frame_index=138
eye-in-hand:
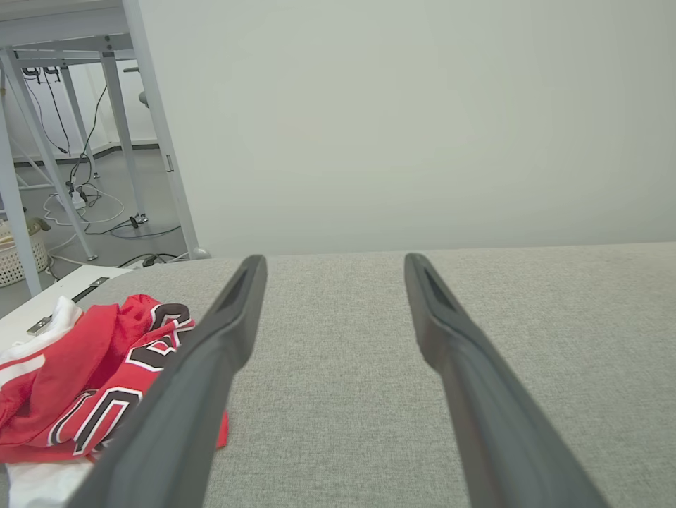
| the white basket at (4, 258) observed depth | 105.6 cm. |
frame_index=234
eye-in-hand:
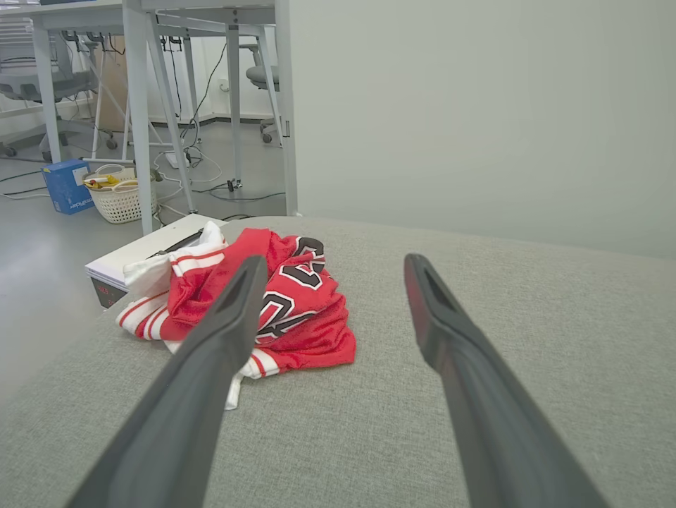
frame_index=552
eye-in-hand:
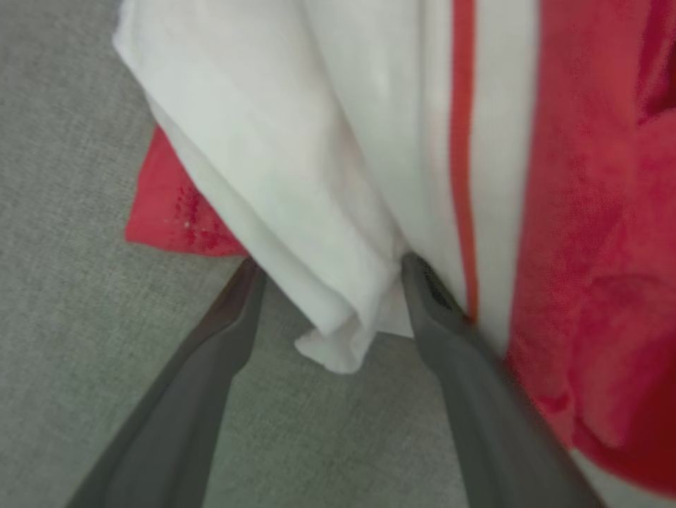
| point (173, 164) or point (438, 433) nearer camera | Point (173, 164). |
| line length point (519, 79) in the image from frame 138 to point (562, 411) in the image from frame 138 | 52.4 cm. |
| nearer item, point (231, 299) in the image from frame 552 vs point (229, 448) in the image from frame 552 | Point (231, 299) in the image from frame 552. |
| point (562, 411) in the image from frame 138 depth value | 25.6 cm. |
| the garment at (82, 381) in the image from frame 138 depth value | 22.2 cm. |
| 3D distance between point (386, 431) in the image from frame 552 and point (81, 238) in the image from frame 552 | 11.0 cm. |
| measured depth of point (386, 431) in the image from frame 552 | 11.1 cm. |
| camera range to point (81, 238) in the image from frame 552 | 9.6 cm. |
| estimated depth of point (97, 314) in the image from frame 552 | 9.9 cm. |
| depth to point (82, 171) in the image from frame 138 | 214.9 cm. |
